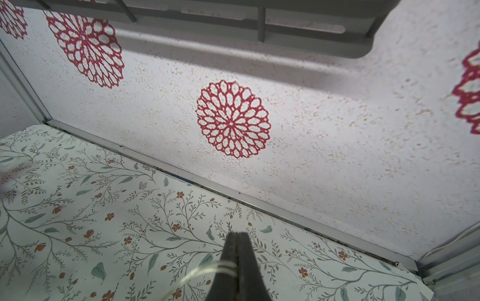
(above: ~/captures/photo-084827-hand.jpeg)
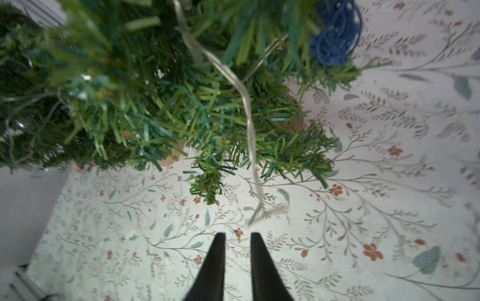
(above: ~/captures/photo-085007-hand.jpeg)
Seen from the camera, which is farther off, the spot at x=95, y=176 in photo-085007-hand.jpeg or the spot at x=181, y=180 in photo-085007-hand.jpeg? the spot at x=95, y=176 in photo-085007-hand.jpeg
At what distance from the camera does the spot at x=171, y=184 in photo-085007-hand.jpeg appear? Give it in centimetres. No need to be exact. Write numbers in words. thirty-eight centimetres
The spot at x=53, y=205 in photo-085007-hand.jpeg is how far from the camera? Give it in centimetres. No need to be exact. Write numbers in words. sixty centimetres
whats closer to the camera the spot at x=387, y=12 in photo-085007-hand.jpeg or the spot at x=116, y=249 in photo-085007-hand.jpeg the spot at x=387, y=12 in photo-085007-hand.jpeg
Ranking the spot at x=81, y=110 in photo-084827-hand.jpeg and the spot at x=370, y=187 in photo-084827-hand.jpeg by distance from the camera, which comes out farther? the spot at x=81, y=110 in photo-084827-hand.jpeg
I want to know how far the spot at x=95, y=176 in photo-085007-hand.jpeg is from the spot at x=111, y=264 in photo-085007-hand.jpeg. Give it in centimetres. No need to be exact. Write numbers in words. twenty-six centimetres
